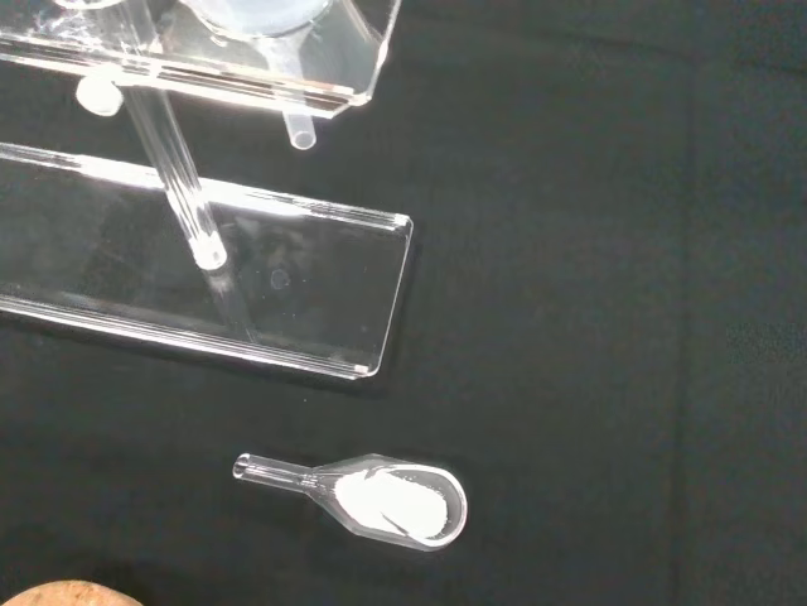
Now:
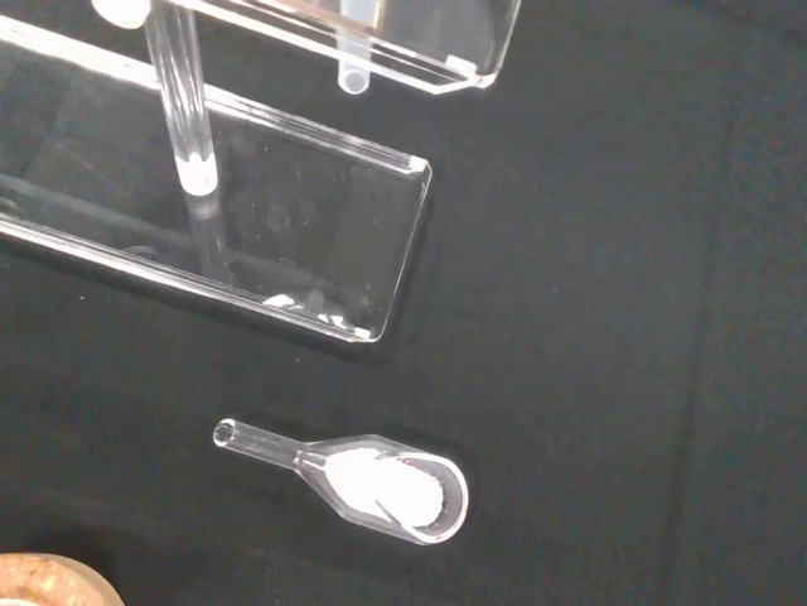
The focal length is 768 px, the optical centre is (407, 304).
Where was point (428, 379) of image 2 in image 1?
[424, 404]
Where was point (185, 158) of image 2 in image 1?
[194, 237]
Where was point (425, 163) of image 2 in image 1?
[407, 218]
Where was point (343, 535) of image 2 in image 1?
[356, 551]
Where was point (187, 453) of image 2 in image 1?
[211, 490]
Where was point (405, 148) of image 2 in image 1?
[389, 208]
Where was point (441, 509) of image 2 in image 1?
[446, 520]
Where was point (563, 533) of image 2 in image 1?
[566, 533]
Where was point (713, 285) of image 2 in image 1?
[690, 291]
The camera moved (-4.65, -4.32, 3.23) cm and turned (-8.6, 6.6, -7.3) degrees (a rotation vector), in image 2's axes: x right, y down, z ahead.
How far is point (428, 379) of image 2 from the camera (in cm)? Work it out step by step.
Same point in image 1: (424, 404)
Lens distortion: small
Corrected for the turn = (424, 404) rotated by (8.6, -6.6, 7.3) degrees = (330, 284)
Shift in x = 330 - 428 = -98 px
Pixels from centre = 330 - 407 = -77 px
Depth = (focal length * move right - pixels from centre * move ahead) / shift = (768 * (-4.65) - (-77) * 3.23) / (-98) = (-3571.2 - (-248.71)) / (-98) = -3322.49 / (-98) = 33.9 cm
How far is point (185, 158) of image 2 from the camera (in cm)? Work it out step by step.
Same point in image 1: (194, 237)
Lens distortion: small
Corrected for the turn = (194, 237) rotated by (8.6, -6.6, 7.3) degrees = (106, 79)
Shift in x = 106 - 185 = -79 px
Pixels from centre = 106 - 407 = -301 px
Depth = (focal length * move right - pixels from centre * move ahead) / shift = (768 * (-4.65) - (-301) * 3.23) / (-79) = (-3571.2 - (-972.23)) / (-79) = -2598.97 / (-79) = 32.9 cm
